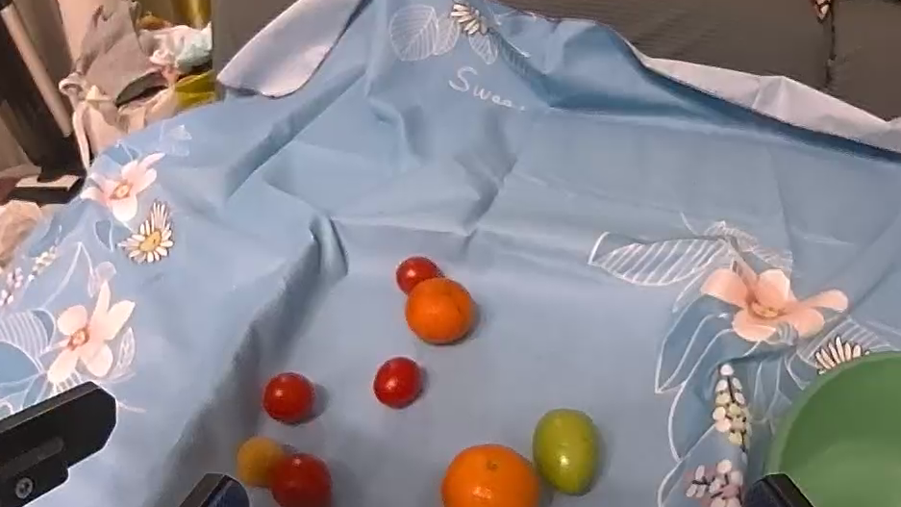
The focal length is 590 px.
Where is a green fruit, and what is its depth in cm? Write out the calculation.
Location: (566, 451)
Endpoints: (566, 409), (566, 494)
Span in pixels = 494 - 409 = 85 px
True span ≈ 4.2 cm
Depth = focal length * true span / span in pixels = 590 * 4.2 / 85 = 29.2 cm
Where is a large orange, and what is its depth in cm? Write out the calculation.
Location: (490, 490)
Endpoints: (441, 483), (539, 500)
Span in pixels = sqrt((539 - 441)^2 + (500 - 483)^2) = 99 px
True span ≈ 4.5 cm
Depth = focal length * true span / span in pixels = 590 * 4.5 / 99 = 26.8 cm
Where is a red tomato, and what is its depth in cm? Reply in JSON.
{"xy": [416, 272], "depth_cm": 38.7}
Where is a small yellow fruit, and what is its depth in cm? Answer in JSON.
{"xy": [260, 461], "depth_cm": 28.0}
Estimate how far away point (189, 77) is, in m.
0.70
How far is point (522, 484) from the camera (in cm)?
25.9
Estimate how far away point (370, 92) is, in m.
0.57
